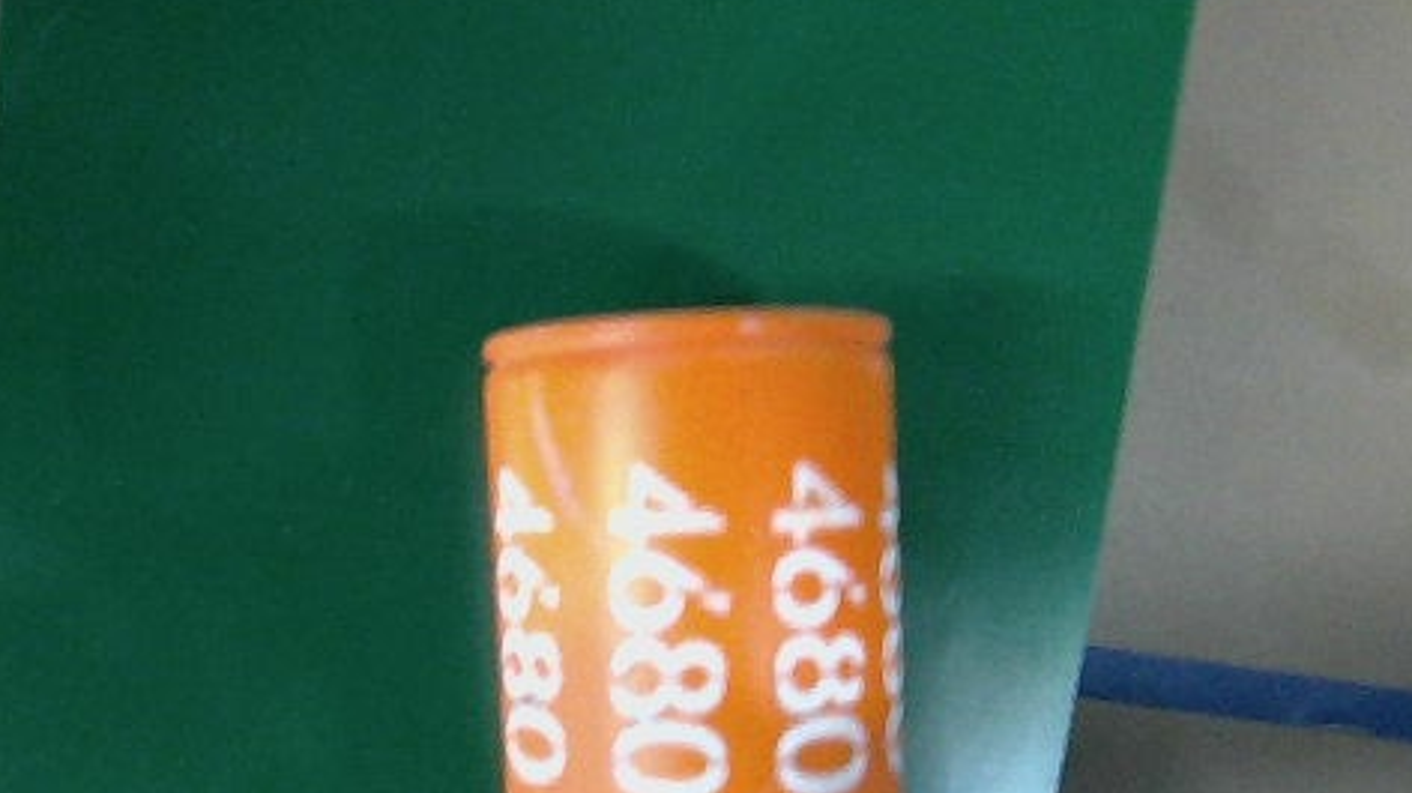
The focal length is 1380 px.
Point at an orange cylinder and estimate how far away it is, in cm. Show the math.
Location: (689, 462)
Edges: (503, 701), (897, 682)
Apparent span = √((897 - 503)² + (701 - 682)²) = 394 px
True span ≈ 4.1 cm
Depth = focal length · true span / apparent span = 1380 · 4.1 / 394 = 14.4 cm
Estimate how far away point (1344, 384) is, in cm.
25.9
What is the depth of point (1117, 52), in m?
0.176
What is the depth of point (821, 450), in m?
0.136
